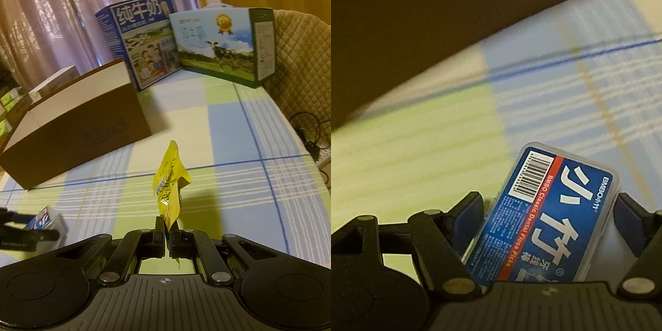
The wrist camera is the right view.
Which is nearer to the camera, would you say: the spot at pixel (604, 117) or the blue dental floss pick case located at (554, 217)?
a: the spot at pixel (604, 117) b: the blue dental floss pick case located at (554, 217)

b

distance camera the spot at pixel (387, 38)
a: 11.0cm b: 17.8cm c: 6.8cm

b

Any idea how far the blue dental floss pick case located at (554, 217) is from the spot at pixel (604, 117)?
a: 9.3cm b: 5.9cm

a

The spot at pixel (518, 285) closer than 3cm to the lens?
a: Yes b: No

b

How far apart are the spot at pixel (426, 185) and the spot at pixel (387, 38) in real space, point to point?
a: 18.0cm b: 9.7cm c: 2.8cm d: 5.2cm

b

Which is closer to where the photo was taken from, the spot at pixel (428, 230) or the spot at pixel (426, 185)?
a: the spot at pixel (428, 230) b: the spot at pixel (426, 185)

a

